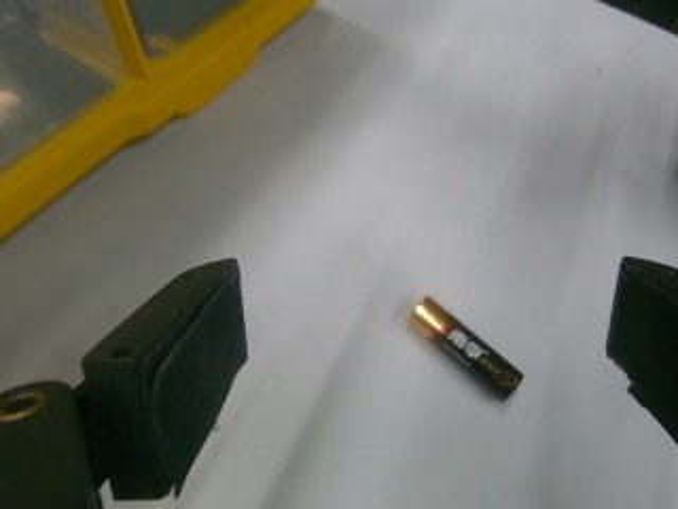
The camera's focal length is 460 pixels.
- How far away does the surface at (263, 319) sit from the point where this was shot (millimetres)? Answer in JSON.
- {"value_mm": 188}
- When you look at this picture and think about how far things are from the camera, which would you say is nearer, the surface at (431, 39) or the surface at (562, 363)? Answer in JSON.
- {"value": "surface at (562, 363)"}
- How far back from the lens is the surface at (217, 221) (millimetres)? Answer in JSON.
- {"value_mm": 209}
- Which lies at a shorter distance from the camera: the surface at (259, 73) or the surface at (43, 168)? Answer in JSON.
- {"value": "surface at (43, 168)"}
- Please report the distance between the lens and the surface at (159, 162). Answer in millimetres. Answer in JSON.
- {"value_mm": 221}
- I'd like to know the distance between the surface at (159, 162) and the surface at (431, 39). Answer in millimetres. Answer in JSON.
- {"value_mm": 182}
